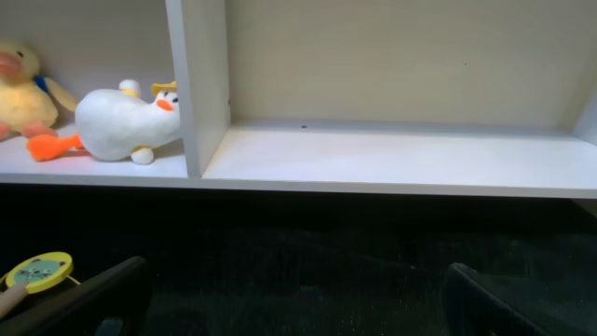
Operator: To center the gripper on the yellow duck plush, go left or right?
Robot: Left
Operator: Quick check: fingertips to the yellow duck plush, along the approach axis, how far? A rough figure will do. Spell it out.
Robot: Twenty-nine centimetres
